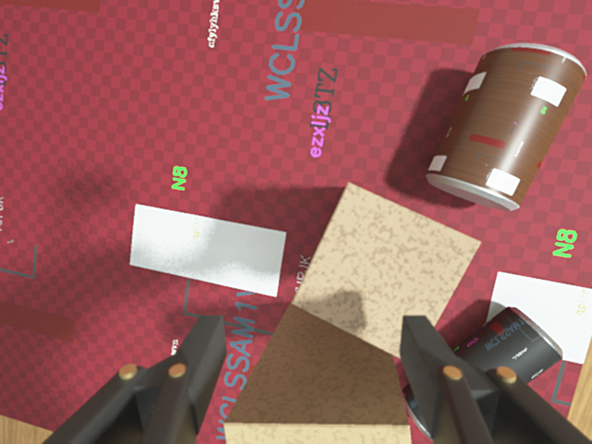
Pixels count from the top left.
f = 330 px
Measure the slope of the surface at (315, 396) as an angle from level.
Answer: 90 degrees
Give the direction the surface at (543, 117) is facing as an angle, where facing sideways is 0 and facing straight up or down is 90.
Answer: 71 degrees
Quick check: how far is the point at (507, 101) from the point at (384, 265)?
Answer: 16.9 cm
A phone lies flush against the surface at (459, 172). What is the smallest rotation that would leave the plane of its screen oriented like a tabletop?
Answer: 36 degrees
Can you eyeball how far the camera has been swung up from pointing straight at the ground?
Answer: 11 degrees
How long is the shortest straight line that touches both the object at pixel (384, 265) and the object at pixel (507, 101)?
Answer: 3.1 cm
